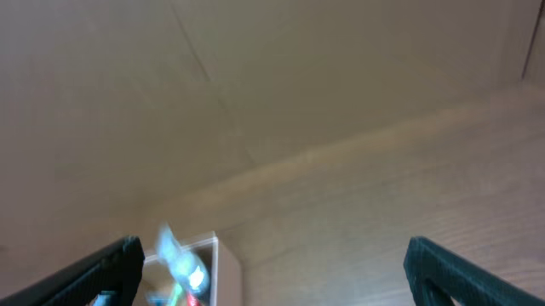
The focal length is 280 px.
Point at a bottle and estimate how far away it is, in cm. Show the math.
Pixel: (188, 269)
Endpoints: (173, 275), (194, 254)
Apparent span = √((194 − 173)² + (275 − 254)²) = 30 px
Physical span ≈ 4.2 cm
Depth = focal length × physical span / apparent span = 280 × 4.2 / 30 = 39.2 cm
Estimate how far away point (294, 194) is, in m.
0.605
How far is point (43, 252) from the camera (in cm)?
76.1
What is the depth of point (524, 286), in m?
0.357
